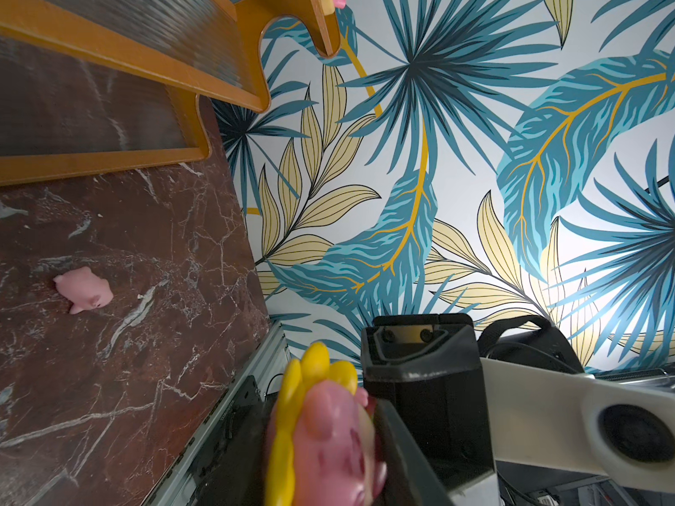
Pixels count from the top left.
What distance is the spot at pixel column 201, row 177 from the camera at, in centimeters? approx. 53.9 cm
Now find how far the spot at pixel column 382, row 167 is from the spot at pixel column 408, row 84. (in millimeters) approx. 172 mm
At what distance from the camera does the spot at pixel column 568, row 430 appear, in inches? approx. 5.6 in
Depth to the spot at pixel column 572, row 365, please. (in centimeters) approx. 20.3 cm
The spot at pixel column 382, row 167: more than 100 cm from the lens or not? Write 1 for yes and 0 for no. 0
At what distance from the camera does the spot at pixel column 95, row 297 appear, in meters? approx. 0.263 m
